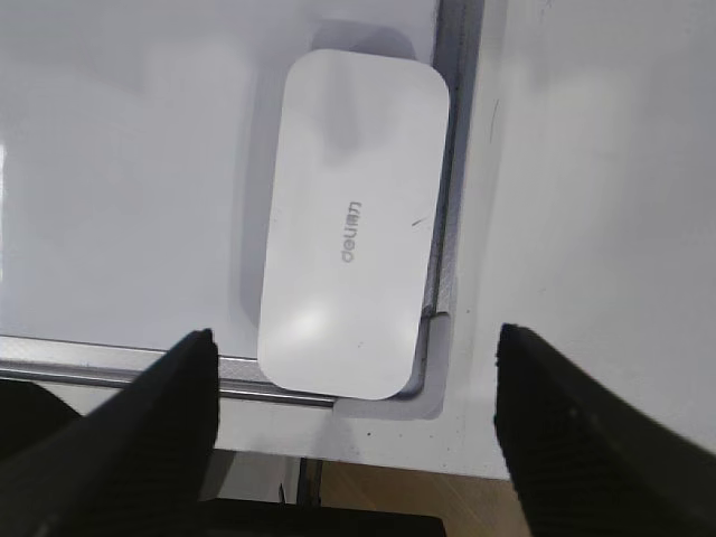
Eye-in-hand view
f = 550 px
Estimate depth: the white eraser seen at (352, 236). It's about 20.6 cm away.
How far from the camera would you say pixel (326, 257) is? I'd estimate 20.7 cm.
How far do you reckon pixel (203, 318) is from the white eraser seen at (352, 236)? Approximately 8.5 cm.
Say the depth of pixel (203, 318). Pixel (203, 318) sits about 24.5 cm away.
